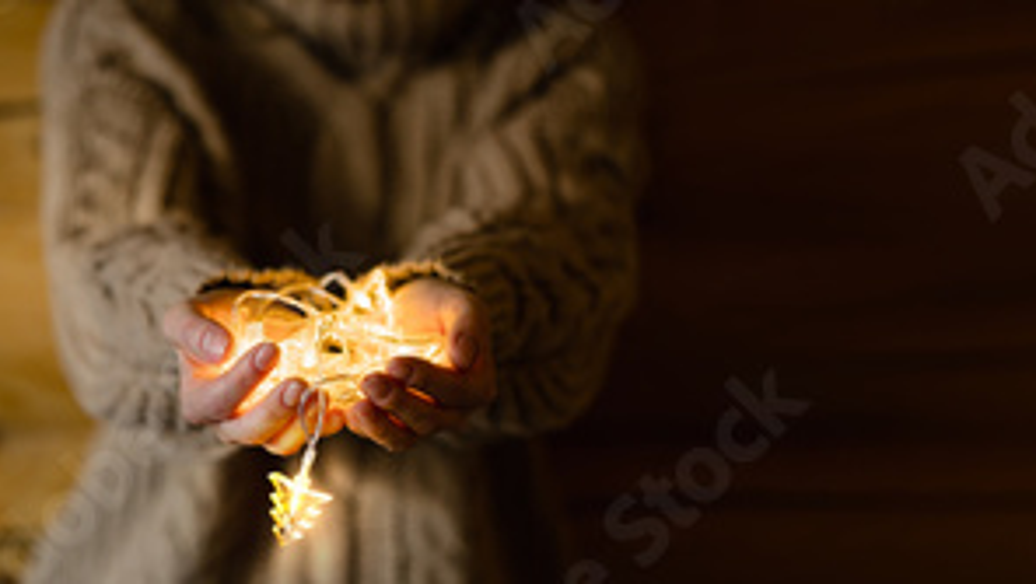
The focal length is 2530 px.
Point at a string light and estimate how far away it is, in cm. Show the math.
Position in the image: (323, 361)
Edge pixels: (278, 543), (341, 274)
Apparent size = √((341 − 278)² + (543 − 274)²) = 276 px
Physical size ≈ 20.0 cm
Depth = focal length × physical size ÷ apparent size = 2530 × 20.0 ÷ 276 = 183.3 cm
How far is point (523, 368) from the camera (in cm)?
189.0
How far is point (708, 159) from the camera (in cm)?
249.1
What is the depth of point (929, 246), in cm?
250.6
